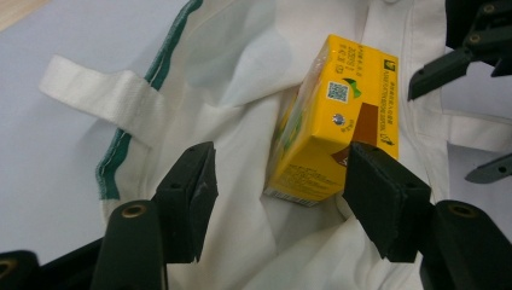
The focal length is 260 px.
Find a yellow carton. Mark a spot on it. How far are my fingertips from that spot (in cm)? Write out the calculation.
Where the fingertips would meet: at (279, 160), depth ≈ 11.2 cm
Yellow carton: at (343, 108), depth ≈ 12.0 cm
Ahead = object depth - fingertip depth = 12.0 - 11.2 = 0.8 cm
Right of the fingertips ≈ 3.0 cm
Down from the fingertips ≈ -2.3 cm
Distance = √(ahead² + right² + down²) = √(0.8² + 3.0² + (-2.3)²) = 3.9 cm
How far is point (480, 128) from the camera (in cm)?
20.5
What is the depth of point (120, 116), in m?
0.111
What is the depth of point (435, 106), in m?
0.215
